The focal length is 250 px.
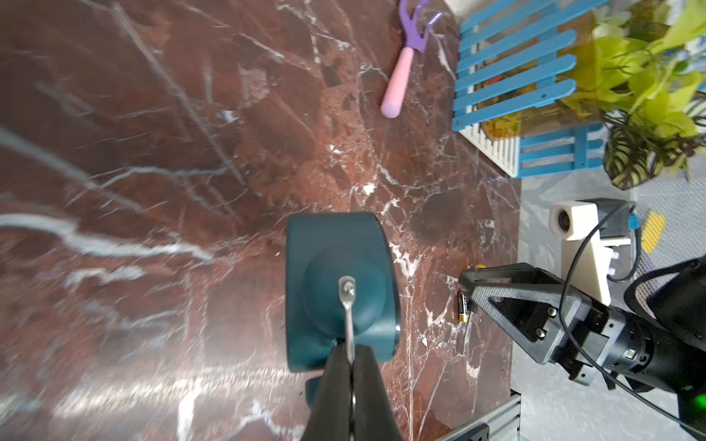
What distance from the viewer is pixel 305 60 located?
0.864ft

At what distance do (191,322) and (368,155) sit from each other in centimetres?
24.6

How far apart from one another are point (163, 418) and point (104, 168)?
17.3 centimetres

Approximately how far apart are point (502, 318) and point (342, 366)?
21.1 cm

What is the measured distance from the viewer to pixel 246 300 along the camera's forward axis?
8.74 inches

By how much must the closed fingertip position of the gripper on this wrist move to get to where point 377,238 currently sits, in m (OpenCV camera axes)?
(0.014, -0.041, 0.038)

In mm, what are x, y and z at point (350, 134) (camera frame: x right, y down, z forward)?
(-2, -96, 301)

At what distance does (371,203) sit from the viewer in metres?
0.322

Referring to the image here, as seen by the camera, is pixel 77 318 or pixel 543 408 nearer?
pixel 77 318

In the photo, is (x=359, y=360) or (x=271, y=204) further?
(x=271, y=204)

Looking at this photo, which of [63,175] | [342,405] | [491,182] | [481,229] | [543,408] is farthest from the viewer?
[543,408]

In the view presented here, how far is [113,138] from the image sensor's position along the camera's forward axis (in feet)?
0.553

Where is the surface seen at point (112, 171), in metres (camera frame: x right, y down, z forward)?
(-0.163, -0.031, 0.168)

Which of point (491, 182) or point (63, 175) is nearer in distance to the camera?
point (63, 175)

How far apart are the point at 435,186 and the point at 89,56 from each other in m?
0.410

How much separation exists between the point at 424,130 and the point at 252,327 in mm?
352

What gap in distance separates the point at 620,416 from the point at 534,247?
0.366 meters

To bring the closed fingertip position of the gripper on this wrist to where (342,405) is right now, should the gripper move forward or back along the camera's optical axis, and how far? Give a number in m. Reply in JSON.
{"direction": "back", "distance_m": 0.030}

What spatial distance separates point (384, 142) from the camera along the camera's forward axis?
340mm

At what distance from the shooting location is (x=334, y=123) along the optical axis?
287 millimetres

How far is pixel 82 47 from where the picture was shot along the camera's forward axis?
160 mm

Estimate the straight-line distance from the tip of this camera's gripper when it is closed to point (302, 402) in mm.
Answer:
211

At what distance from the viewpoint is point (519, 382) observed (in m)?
0.661

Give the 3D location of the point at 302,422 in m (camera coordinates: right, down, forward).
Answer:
(-0.050, 0.196, 0.255)

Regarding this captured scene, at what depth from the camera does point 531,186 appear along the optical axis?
73.4 centimetres

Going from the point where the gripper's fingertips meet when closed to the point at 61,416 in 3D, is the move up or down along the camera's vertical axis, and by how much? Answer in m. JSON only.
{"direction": "down", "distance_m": 0.063}

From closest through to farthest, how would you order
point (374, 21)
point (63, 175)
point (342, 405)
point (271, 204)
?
point (342, 405), point (63, 175), point (271, 204), point (374, 21)
